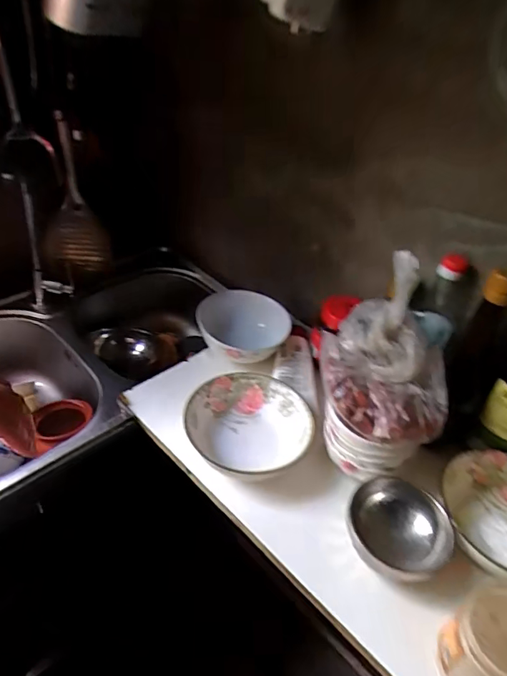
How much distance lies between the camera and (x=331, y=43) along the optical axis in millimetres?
602

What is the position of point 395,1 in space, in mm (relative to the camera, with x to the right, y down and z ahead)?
(180, -426, 613)

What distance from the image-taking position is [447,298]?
2.215 feet

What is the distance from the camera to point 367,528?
555 millimetres

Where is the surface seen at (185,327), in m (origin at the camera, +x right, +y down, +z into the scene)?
(-0.146, -0.022, 1.045)

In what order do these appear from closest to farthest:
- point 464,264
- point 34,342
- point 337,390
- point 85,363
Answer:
point 337,390, point 464,264, point 85,363, point 34,342

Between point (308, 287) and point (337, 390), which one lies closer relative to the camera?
point (337, 390)

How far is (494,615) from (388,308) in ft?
1.036

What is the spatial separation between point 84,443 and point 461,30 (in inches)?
28.25

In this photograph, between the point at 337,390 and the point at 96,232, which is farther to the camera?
the point at 96,232

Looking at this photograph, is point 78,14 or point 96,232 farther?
point 96,232

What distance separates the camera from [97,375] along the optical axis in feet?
2.505

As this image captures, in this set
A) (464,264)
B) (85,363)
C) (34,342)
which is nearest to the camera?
(464,264)

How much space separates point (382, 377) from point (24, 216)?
23.15 inches

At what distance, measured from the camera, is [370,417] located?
1.790 feet

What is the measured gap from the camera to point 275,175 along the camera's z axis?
0.822m

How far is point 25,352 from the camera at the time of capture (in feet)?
2.940

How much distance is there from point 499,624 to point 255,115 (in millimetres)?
703

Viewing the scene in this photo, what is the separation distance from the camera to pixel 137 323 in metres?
1.036

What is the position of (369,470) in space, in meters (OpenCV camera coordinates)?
(0.137, 0.156, 0.570)

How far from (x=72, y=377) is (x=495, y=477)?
0.714m

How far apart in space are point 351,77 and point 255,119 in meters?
0.153

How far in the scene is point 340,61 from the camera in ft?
2.111
